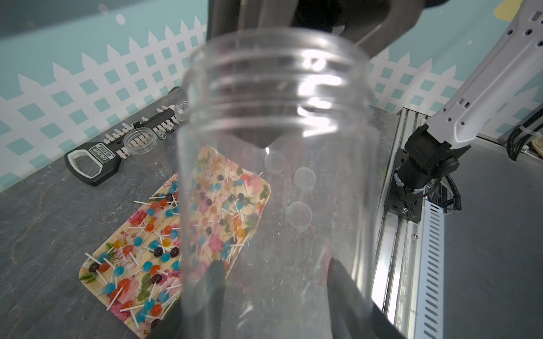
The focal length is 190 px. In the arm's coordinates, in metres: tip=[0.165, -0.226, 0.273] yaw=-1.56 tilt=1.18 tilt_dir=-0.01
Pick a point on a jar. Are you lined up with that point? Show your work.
Jar: at (276, 175)
Going straight down, the gripper lands at: (274, 271)
Offset right in the picture: about -0.002 m
Offset up in the picture: about 0.010 m
Picture right, in the arm's axes = (cos(yaw), sin(yaw)) = (cos(-1.56), sin(-1.56)) = (0.011, -1.000)
Picture up, in the arm's axes = (-sin(yaw), cos(yaw)) = (1.000, 0.011)
Move = offset right * picture right + offset up * picture up = -0.002 * (0.011, -1.000) + 0.010 * (1.000, 0.011) = (0.010, 0.002) m
New position = tip + move = (0.165, -0.226) + (0.010, 0.002) = (0.175, -0.224) m
Length of the move = sqrt(0.010^2 + 0.002^2) = 0.010 m
Lined up (within 0.02 m)? 0.010 < 0.02, so yes
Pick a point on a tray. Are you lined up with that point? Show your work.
Tray: at (86, 274)
Going straight down, the gripper lands at: (274, 271)
Offset right in the picture: about -0.289 m
Offset up in the picture: about 0.049 m
Picture right, in the arm's axes = (cos(yaw), sin(yaw)) = (cos(-1.56), sin(-1.56)) = (0.011, -1.000)
Picture up, in the arm's axes = (-sin(yaw), cos(yaw)) = (1.000, 0.011)
Move = offset right * picture right + offset up * picture up = -0.289 * (0.011, -1.000) + 0.049 * (1.000, 0.011) = (0.046, 0.290) m
New position = tip + move = (0.165, -0.226) + (0.046, 0.290) = (0.211, 0.064) m
Length of the move = sqrt(0.046^2 + 0.290^2) = 0.294 m
Lined up (within 0.02 m)? 0.294 >= 0.02, so no
